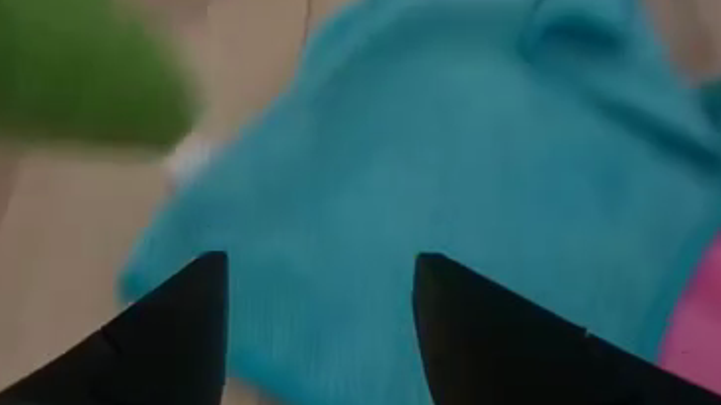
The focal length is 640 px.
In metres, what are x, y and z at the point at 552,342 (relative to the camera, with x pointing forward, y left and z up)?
(0.076, -0.021, -0.016)

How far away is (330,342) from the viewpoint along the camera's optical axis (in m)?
0.211

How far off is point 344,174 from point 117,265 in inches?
3.58

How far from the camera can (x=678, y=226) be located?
0.209 metres

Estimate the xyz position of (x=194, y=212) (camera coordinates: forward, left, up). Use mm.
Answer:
(230, 61, -4)

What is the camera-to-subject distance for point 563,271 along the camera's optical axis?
0.691 ft

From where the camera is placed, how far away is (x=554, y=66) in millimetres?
259

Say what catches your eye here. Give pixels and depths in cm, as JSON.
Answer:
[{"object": "blue towel", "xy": [488, 192], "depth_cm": 23.5}]

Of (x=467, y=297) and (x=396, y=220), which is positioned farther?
(x=396, y=220)

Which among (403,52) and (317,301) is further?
(403,52)

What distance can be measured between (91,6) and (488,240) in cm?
16.7

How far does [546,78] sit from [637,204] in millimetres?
64

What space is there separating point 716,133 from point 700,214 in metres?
0.063

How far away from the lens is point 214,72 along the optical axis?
0.275 m

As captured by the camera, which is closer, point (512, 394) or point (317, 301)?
point (512, 394)

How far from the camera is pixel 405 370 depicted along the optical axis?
8.10 inches

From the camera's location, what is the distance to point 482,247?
22.4 cm

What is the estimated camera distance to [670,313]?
18.7 cm
